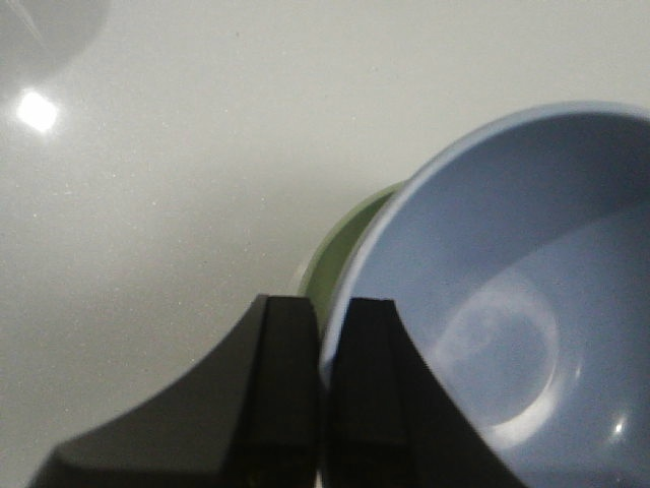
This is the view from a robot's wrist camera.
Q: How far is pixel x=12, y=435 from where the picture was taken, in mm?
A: 217 millimeters
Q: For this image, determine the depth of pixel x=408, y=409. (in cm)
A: 7.9 centimeters
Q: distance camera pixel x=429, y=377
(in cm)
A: 8.8 centimeters
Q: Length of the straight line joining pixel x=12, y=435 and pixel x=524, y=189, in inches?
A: 9.1 inches
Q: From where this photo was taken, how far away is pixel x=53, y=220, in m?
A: 0.235 meters
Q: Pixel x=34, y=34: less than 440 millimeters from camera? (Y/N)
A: Y
